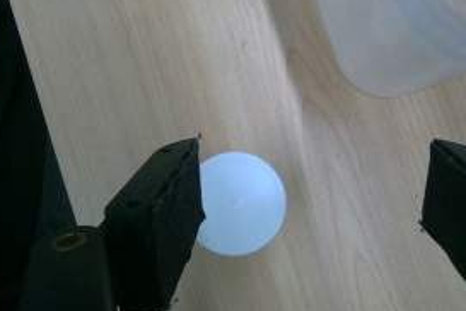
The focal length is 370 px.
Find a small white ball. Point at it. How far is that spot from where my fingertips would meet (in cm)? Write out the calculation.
Where the fingertips would meet: pixel (310, 161), depth ≈ 11.2 cm
Small white ball: pixel (239, 202), depth ≈ 14.5 cm
Forward = object depth − fingertip depth = 14.5 − 11.2 = 3.3 cm
Right of the fingertips ≈ -2.5 cm
Down from the fingertips ≈ 1.8 cm
Distance = √(forward² + right² + down²) = √(3.3² + (-2.5)² + 1.8²) = 4.5 cm
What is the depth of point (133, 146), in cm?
19.6
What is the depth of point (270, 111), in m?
0.202
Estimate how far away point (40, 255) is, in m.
0.063
